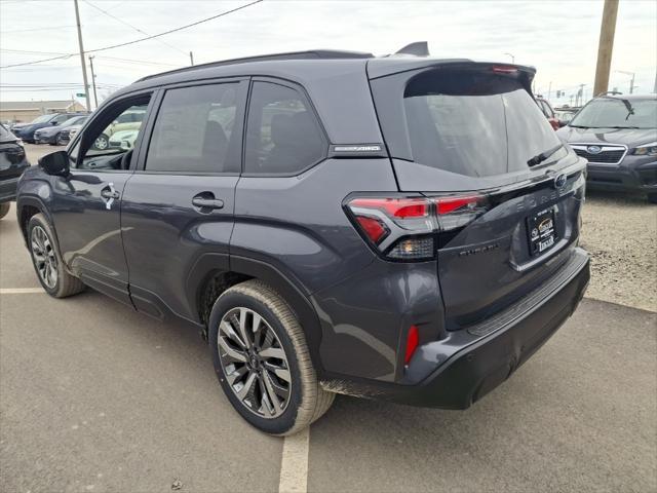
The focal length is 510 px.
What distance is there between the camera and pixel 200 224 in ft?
8.79

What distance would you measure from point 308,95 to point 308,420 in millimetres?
1541

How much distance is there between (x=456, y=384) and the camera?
6.67 ft

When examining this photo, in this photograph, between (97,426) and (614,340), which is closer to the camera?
(97,426)

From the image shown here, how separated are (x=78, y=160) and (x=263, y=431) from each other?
2517mm

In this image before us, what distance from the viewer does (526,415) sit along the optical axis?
2797 millimetres

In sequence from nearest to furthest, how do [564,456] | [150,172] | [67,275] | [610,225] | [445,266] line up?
[445,266], [564,456], [150,172], [67,275], [610,225]

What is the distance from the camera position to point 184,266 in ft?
9.29

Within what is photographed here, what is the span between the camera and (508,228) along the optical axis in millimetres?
2178

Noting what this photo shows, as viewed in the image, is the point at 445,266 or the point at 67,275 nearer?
the point at 445,266

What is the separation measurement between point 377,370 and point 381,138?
96cm

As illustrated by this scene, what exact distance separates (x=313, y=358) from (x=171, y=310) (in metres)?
1.18

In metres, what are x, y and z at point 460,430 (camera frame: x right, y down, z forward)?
(0.69, 0.96, 2.69)

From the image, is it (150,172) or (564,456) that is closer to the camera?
(564,456)

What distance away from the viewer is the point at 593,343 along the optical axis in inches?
142

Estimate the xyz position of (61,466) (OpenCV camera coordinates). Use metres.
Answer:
(-1.27, 1.05, 2.44)

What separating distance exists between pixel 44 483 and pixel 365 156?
206 cm

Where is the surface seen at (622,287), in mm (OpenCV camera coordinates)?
(2639, 364, 4609)

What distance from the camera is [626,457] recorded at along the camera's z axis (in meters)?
2.47

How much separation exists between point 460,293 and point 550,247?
772 millimetres

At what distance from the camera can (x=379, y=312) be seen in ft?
6.67

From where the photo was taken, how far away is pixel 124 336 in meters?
3.84

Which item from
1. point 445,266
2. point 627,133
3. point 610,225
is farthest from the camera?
point 627,133
